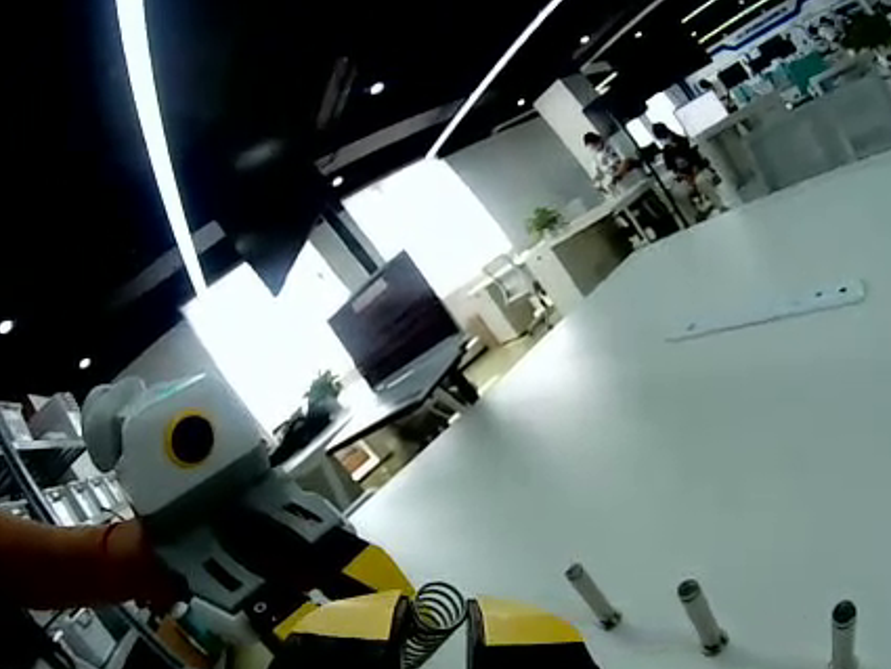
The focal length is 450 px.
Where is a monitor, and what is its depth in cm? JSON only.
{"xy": [395, 319], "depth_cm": 103.6}
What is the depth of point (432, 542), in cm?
50.5
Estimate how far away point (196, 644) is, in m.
1.833
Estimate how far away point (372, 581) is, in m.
0.158
